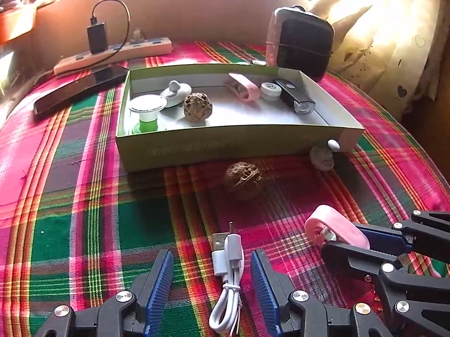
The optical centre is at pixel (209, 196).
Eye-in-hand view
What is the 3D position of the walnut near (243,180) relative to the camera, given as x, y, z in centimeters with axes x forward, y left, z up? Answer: (13.9, -2.1, 1.2)
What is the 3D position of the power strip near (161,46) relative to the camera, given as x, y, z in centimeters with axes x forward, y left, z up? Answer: (35.0, 10.1, 31.2)
